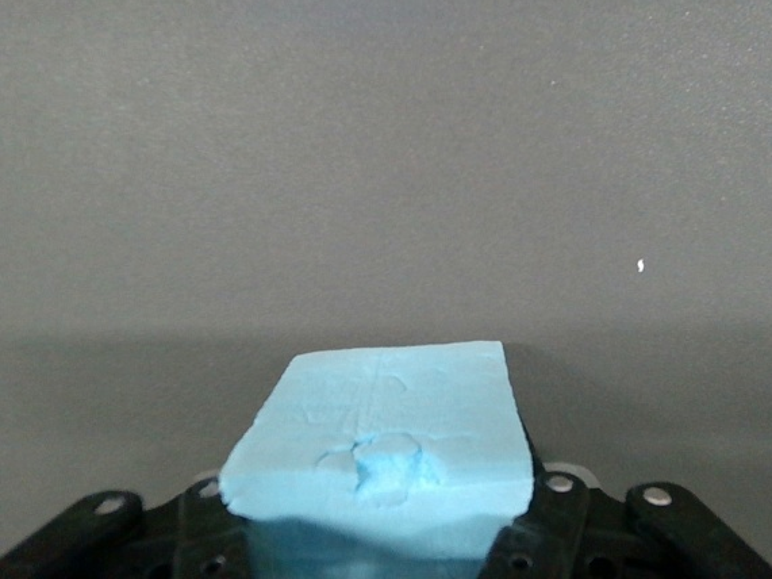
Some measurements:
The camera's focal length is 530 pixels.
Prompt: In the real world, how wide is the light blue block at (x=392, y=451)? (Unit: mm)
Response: Probably around 60 millimetres.

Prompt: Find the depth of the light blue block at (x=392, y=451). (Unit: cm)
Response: 10.3 centimetres from the camera.

